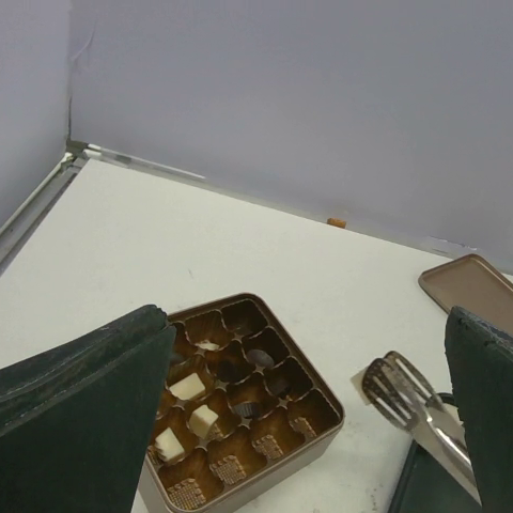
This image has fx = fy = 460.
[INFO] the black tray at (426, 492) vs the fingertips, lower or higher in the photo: Lower.
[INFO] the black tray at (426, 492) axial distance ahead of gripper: 3.8 centimetres.
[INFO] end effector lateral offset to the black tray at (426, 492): 11.7 centimetres to the right.
